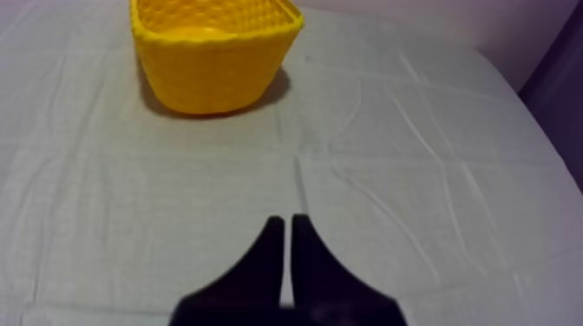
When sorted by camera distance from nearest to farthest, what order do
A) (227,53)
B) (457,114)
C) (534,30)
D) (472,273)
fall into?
1. (227,53)
2. (472,273)
3. (457,114)
4. (534,30)

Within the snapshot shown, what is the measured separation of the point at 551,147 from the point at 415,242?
0.451 metres

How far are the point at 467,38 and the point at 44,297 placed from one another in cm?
86.8

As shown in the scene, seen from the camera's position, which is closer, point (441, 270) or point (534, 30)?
point (441, 270)

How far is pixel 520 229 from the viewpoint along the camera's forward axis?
0.365 meters

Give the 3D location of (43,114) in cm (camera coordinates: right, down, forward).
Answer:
(-28.8, -5.6, 29.6)

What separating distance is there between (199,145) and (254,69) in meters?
0.092

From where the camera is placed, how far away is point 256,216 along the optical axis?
0.292 metres

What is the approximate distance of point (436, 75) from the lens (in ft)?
1.785

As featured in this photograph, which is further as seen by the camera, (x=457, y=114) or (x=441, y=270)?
(x=457, y=114)

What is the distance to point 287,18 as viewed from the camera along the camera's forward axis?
35.6cm

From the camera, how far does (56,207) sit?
240mm

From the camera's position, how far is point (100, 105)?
0.324 meters

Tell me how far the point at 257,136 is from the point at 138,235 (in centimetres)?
16.0

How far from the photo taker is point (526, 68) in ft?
2.577

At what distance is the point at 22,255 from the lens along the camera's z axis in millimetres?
204

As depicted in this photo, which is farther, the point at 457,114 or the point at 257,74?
the point at 457,114

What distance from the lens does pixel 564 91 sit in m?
0.746

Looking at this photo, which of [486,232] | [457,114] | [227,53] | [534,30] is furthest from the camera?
[534,30]

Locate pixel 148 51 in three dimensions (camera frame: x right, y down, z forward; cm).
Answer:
(-13.4, -10.0, 26.6)

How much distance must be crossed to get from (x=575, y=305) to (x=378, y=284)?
30.8 cm

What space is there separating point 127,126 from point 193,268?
0.170m

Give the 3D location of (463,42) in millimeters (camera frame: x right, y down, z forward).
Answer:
(387, -287, 695)
